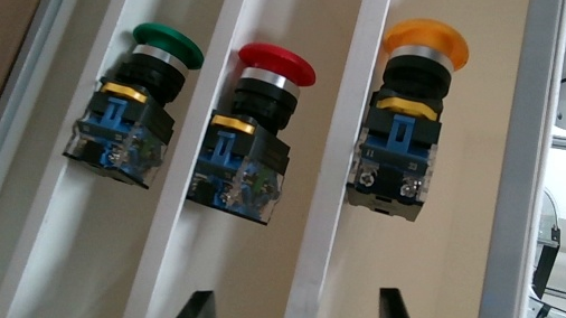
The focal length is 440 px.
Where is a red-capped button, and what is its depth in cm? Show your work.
Location: (263, 56)
Edges: (242, 47), (314, 76)
Span in the image = sqrt((314 - 242)^2 + (76 - 47)^2) = 78 px
Physical span: about 3.5 cm
Depth = focal length * physical span / span in the image = 440 * 3.5 / 78 = 19.7 cm
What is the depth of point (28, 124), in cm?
24.4
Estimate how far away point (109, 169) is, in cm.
19.7
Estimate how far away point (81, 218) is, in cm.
21.1
